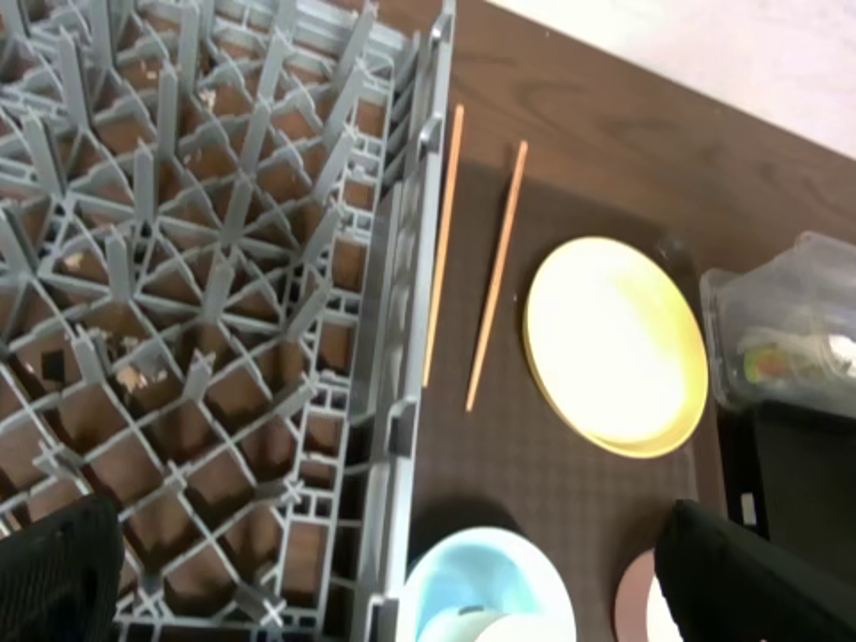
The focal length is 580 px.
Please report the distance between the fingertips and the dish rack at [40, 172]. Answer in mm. Close to 322 millimetres.
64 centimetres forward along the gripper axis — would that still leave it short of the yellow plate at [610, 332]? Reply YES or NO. NO
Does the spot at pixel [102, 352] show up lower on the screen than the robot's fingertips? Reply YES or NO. NO.
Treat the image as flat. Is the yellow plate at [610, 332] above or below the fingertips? In the image, the yellow plate at [610, 332] is above the fingertips.
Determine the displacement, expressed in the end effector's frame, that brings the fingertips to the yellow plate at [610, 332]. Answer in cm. You'd move 18.7 centimetres to the right, 15.3 centimetres down and 36.9 centimetres forward.
